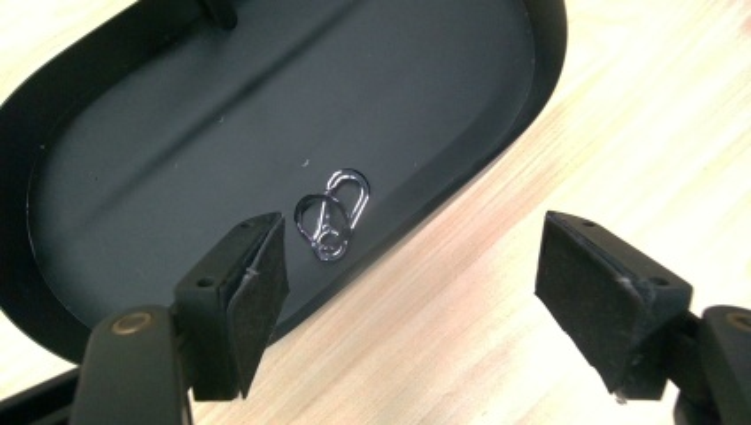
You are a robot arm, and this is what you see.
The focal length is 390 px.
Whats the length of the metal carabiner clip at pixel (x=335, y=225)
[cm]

approximately 4.4 centimetres

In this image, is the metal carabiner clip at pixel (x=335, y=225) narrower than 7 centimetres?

yes

